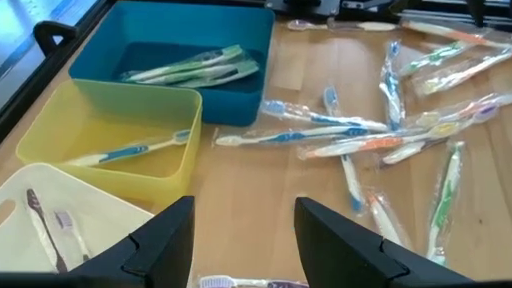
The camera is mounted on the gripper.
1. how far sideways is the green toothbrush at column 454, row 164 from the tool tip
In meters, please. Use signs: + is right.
0.270
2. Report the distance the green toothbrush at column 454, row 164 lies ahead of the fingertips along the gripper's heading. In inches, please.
9.9
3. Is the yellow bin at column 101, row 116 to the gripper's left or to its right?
left
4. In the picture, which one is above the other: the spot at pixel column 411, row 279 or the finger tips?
The finger tips
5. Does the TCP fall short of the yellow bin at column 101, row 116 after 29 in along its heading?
Nope
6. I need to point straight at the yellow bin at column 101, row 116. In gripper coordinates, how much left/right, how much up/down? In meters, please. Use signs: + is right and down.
[-0.166, 0.047]
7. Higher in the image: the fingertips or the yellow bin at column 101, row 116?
The yellow bin at column 101, row 116
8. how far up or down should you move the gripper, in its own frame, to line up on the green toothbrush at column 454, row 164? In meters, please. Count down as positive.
0.084
